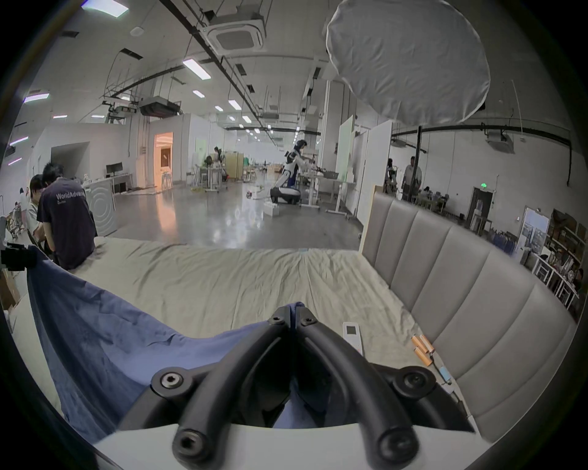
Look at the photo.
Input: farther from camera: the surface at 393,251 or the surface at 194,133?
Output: the surface at 194,133
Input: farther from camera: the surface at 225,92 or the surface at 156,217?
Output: the surface at 225,92
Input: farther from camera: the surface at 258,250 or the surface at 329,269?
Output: the surface at 258,250
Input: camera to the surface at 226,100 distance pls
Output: approx. 539 cm
